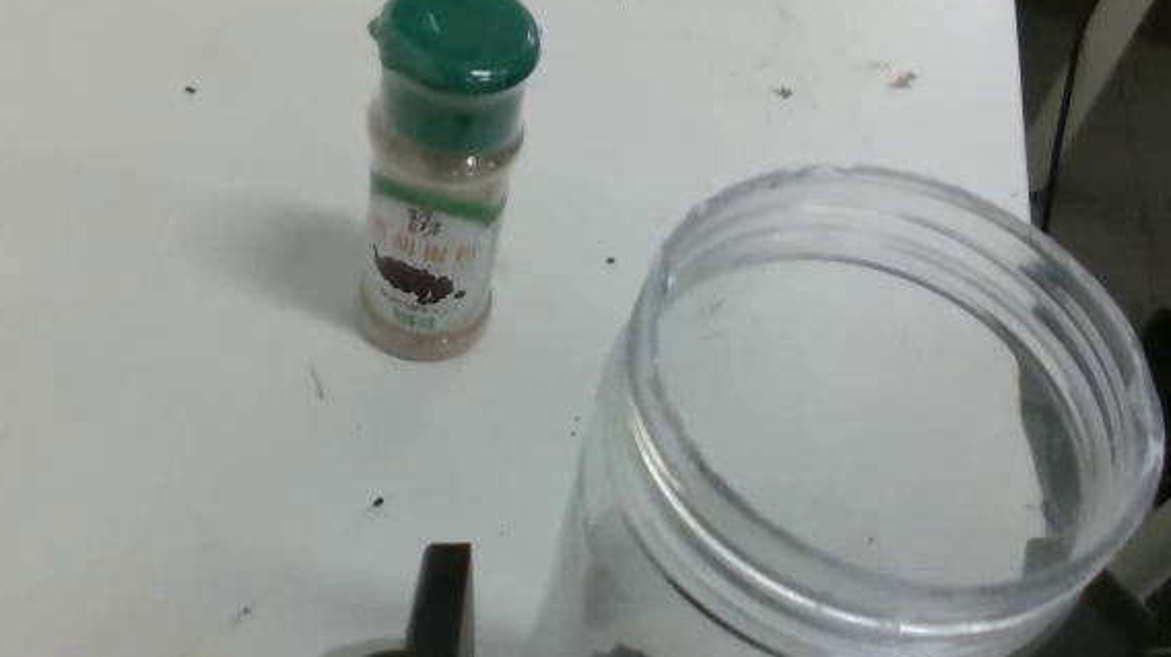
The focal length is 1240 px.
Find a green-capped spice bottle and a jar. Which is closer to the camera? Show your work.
Green-capped spice bottle: pixel (458, 38), depth: about 27.9 cm
Jar: pixel (798, 588), depth: about 13.3 cm
Compare the depths: 13.3 < 27.9
Closer to the camera: jar
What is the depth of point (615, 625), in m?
0.161
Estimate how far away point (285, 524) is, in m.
0.322
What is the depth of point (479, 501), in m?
0.334
